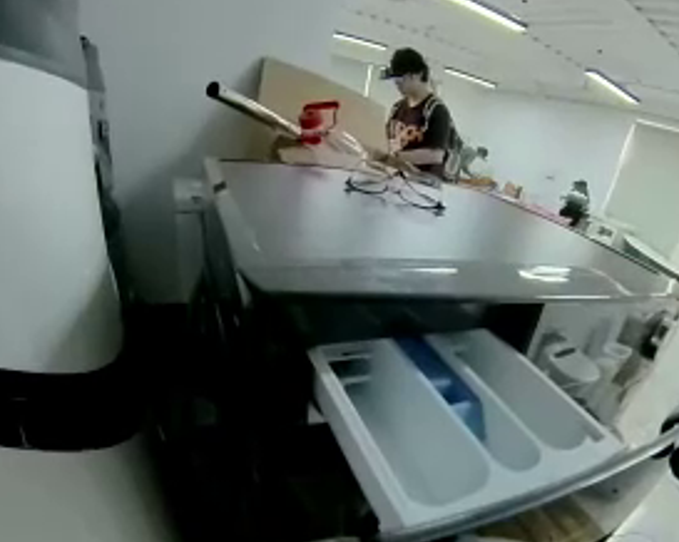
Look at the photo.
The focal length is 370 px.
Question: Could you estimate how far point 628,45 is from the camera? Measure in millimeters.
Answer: 3311 millimeters

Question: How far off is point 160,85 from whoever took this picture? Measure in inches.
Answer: 52.5 inches

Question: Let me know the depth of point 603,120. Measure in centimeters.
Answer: 503.3 centimeters

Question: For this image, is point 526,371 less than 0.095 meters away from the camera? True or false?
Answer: false

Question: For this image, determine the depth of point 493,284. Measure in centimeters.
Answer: 25.5 centimeters

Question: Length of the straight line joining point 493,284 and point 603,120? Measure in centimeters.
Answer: 665.5 centimeters

